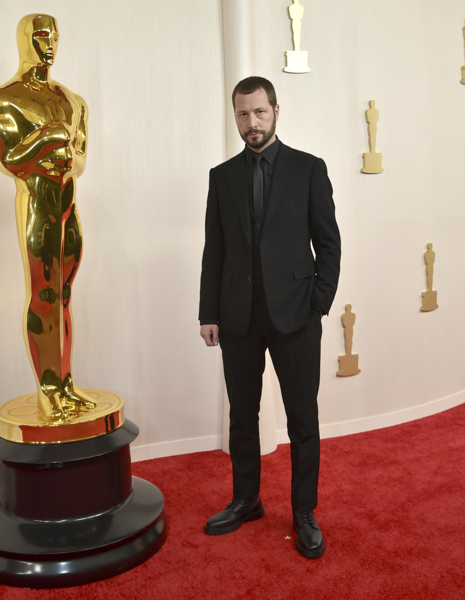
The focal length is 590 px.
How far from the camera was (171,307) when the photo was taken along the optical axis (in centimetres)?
288

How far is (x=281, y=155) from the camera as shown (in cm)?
200

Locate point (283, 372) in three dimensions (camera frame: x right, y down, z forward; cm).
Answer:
(18, 25, 202)

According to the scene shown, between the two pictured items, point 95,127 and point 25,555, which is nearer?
point 25,555

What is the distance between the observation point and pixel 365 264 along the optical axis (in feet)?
10.6

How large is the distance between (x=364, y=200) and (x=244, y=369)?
59.8 inches

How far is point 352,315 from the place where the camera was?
3178 mm

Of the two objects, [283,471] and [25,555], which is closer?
[25,555]

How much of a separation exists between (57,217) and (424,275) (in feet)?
7.40

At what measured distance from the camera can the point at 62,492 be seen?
75.2 inches

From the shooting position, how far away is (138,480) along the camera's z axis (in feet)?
7.59

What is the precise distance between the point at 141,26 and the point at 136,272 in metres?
1.14

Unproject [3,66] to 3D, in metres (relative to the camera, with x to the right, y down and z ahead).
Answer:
(-0.97, -0.99, 2.48)

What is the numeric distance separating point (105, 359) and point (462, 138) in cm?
249

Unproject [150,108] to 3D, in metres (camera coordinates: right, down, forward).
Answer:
(-0.39, -0.90, 2.76)

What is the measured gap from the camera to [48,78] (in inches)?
79.2

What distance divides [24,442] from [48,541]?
320 millimetres

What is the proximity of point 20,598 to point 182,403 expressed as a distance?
1.32 meters

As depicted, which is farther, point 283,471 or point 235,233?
point 283,471

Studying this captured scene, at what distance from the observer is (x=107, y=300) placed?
9.07ft

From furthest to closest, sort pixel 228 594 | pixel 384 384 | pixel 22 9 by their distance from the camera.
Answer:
1. pixel 384 384
2. pixel 22 9
3. pixel 228 594

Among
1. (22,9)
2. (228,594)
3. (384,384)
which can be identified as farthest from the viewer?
(384,384)

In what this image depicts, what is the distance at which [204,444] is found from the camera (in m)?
2.98
